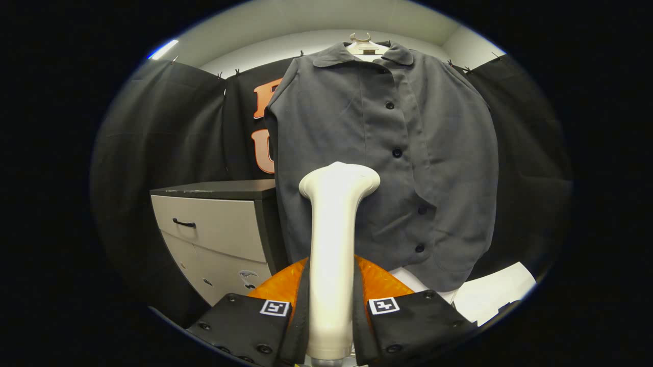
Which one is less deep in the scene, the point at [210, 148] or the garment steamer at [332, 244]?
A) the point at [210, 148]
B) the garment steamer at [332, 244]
B

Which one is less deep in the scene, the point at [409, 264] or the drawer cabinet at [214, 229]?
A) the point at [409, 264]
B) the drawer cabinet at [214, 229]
A

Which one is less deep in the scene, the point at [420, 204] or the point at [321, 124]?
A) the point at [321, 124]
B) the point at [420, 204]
B

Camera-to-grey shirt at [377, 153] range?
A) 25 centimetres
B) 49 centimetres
A

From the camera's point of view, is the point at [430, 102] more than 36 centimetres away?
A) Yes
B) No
B

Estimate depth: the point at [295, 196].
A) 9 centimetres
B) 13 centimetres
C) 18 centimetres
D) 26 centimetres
D

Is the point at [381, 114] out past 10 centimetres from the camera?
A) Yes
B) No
A

